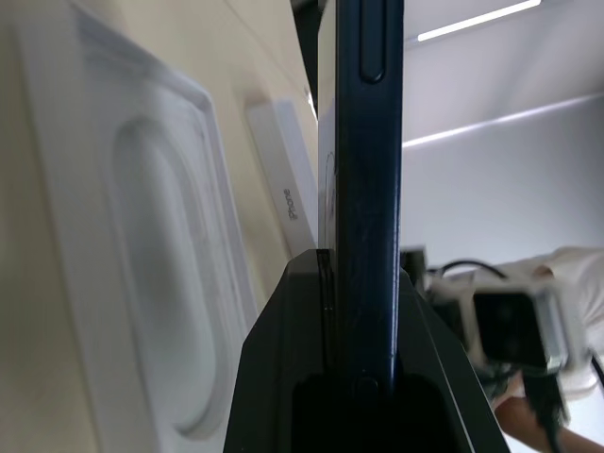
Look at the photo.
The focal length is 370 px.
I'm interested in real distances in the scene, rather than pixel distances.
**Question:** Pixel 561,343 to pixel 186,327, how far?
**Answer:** 177 millimeters

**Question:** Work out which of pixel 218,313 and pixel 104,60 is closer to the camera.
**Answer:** pixel 104,60

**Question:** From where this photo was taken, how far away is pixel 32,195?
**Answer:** 113 millimeters

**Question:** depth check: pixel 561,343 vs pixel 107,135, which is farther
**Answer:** pixel 561,343

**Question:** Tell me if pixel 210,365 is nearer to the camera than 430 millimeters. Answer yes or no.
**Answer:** yes

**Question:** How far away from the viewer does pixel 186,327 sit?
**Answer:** 168 millimeters

